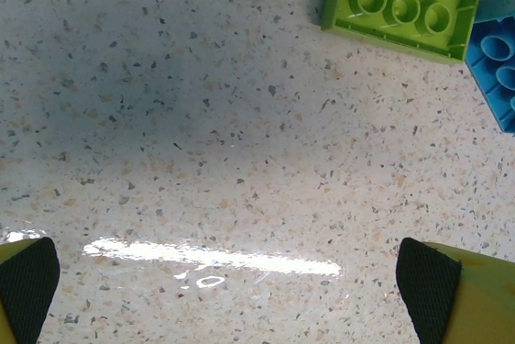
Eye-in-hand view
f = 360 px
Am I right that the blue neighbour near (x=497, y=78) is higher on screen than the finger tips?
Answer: yes
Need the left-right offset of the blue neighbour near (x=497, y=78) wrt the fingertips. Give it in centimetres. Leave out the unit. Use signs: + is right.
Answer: 12.1
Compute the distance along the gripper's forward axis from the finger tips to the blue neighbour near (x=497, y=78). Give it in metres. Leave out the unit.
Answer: 0.087
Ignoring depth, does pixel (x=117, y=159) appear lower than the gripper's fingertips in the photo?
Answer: no
